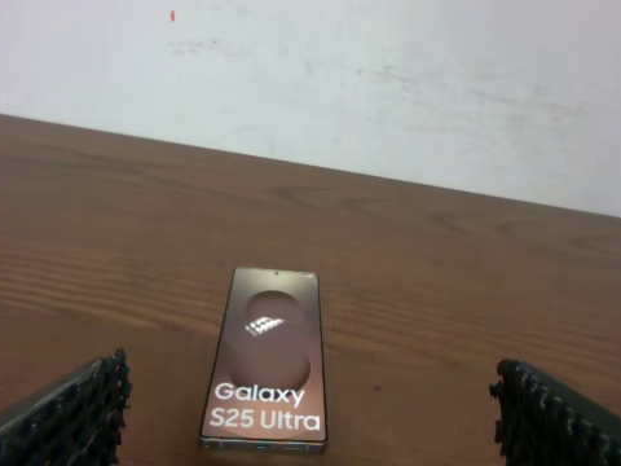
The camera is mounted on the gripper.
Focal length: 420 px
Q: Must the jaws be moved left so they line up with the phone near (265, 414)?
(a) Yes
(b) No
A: (a)
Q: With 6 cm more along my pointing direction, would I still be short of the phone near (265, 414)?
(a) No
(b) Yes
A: (b)
